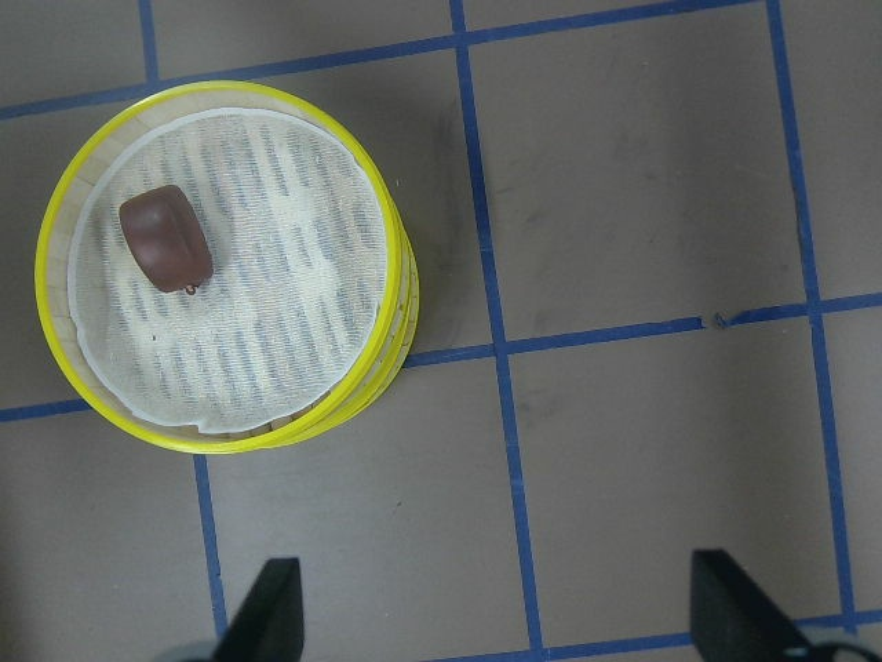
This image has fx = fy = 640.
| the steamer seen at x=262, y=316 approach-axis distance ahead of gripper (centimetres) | 25 |
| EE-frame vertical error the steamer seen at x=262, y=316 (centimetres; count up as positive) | 4 |
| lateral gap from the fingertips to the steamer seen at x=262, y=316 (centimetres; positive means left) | 13 |
